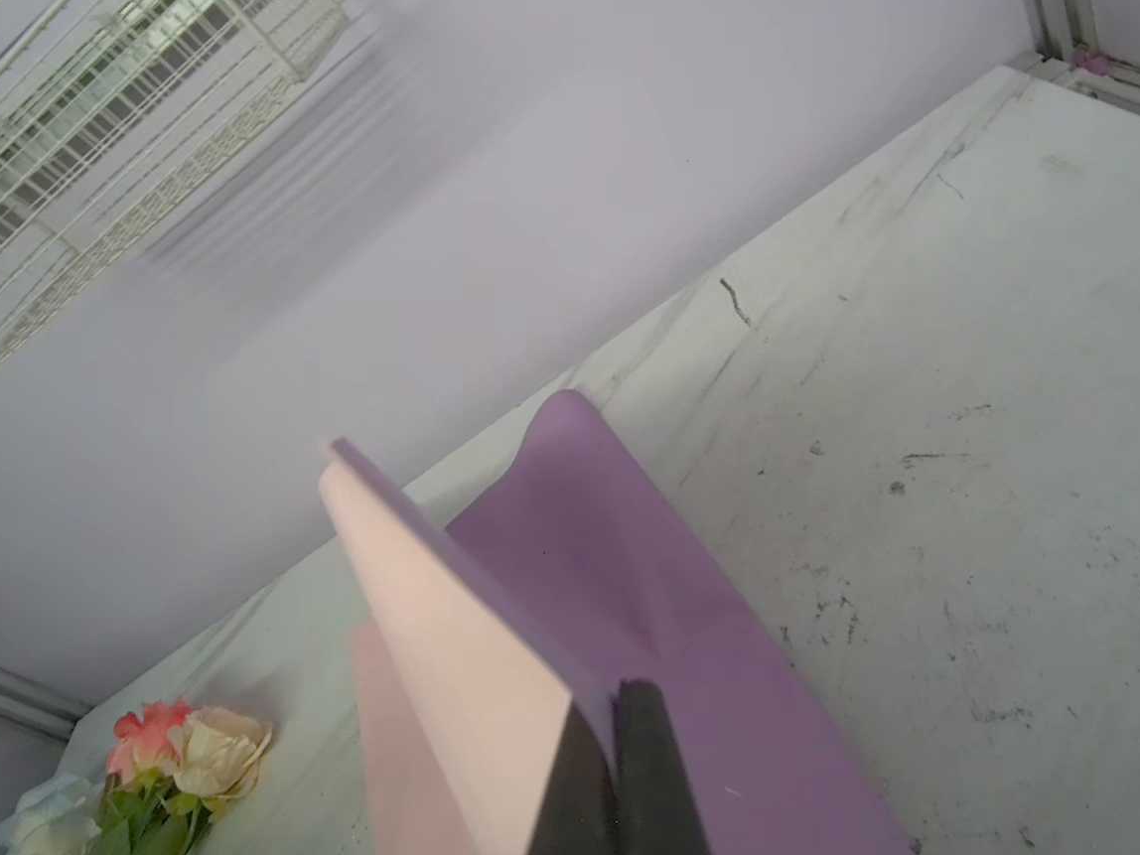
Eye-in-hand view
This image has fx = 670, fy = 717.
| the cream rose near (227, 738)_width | 5.6cm |
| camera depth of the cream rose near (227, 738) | 49.2cm |
